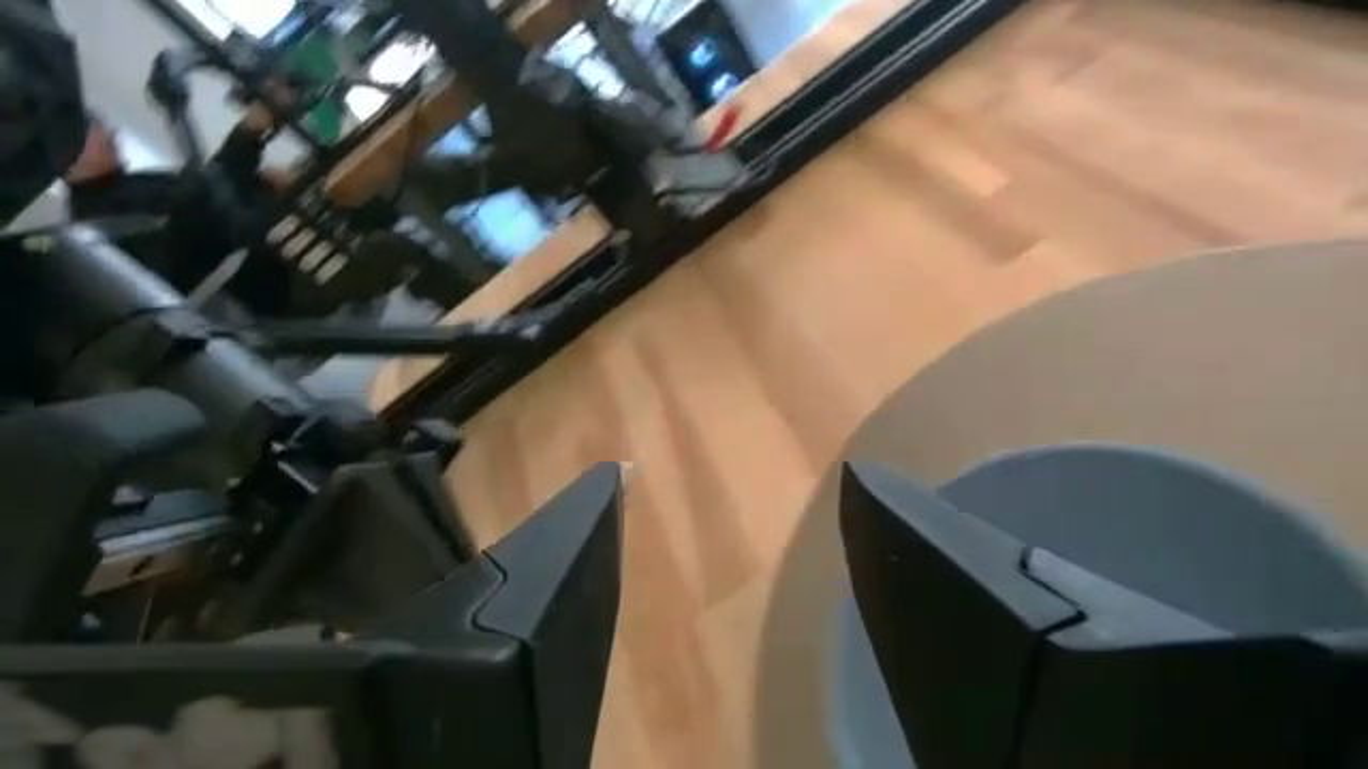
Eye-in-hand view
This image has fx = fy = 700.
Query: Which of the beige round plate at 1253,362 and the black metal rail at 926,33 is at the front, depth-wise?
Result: the beige round plate
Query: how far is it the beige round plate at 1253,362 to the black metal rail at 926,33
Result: 0.350 meters
